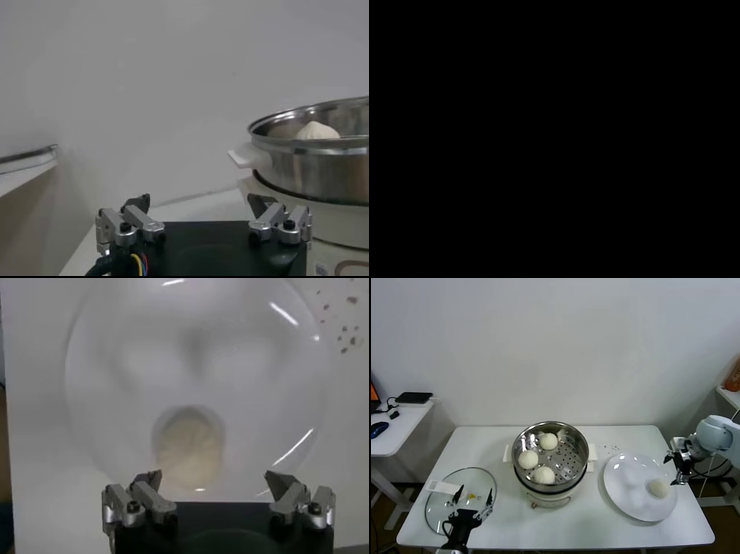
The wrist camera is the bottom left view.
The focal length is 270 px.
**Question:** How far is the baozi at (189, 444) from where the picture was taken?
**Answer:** 337 millimetres

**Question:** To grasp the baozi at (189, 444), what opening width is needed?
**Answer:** 86 millimetres

